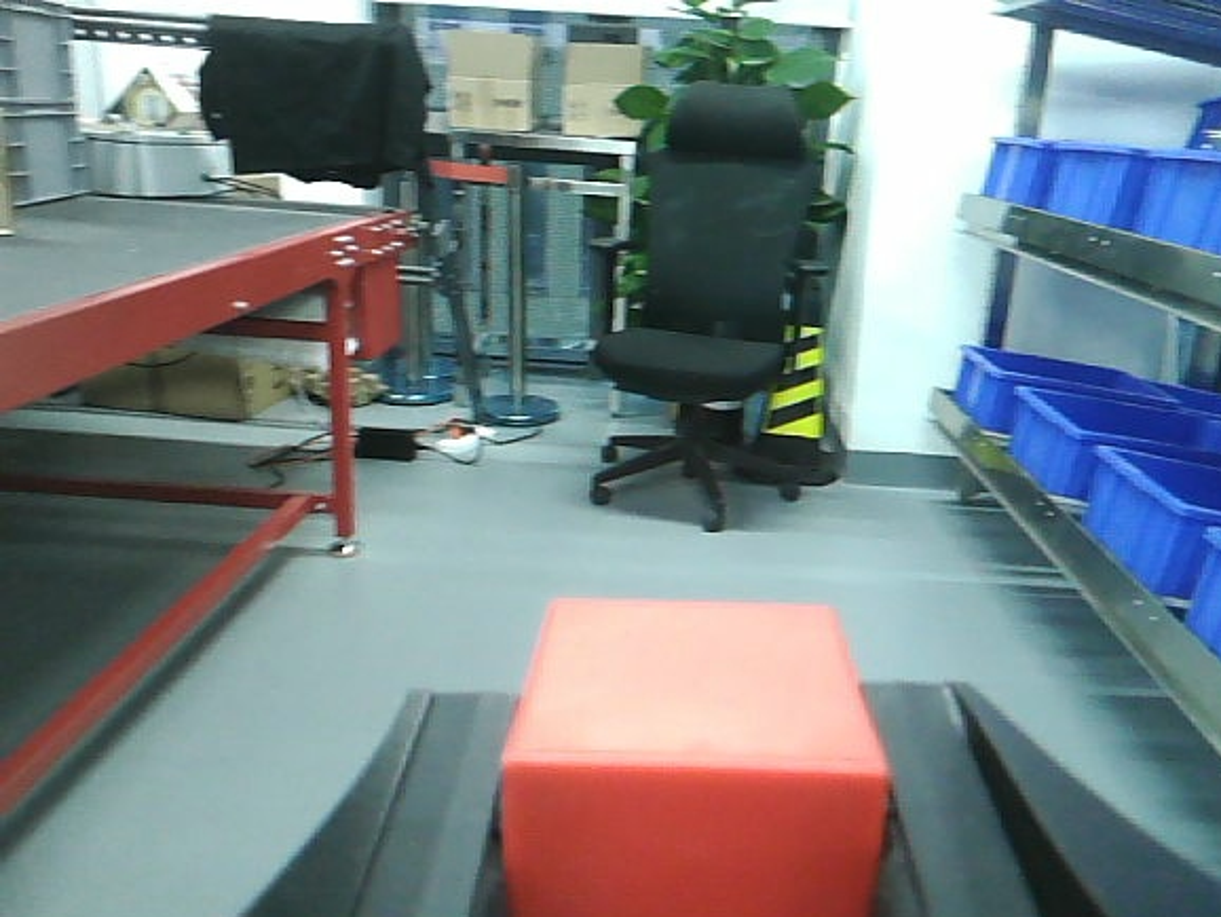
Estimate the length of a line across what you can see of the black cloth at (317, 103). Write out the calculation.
Real size ≈ 51.0 cm
Endpoints: (200, 97), (426, 109)
Size in pixels = √((426 - 200)² + (109 - 97)²) = 226 px
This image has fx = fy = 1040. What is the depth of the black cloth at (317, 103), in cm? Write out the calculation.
Depth = focal length × real size / size in pixels = 1040 × 51.0 / 226 = 234.7 cm
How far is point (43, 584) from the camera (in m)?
2.284
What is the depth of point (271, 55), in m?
2.385
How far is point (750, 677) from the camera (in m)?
0.096
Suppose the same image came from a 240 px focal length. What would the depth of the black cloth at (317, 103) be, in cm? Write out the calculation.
Depth = focal length × real size / size in pixels = 240 × 51.0 / 226 = 54.2 cm
